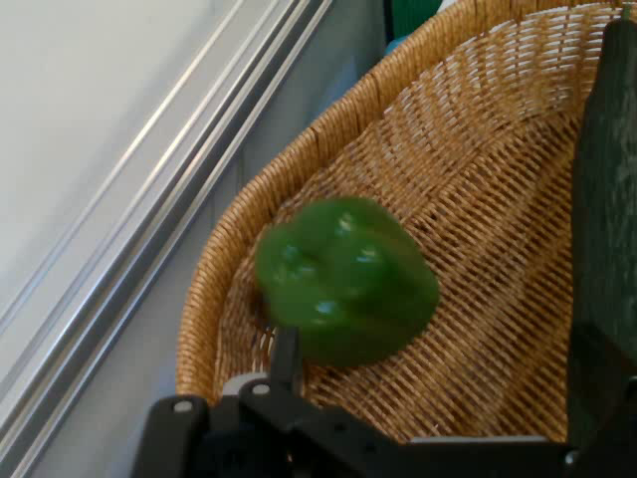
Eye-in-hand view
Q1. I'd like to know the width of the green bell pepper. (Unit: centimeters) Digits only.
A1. 7.8

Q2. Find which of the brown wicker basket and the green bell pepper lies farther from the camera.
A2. brown wicker basket

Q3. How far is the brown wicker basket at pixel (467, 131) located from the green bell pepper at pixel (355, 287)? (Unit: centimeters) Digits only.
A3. 15.1

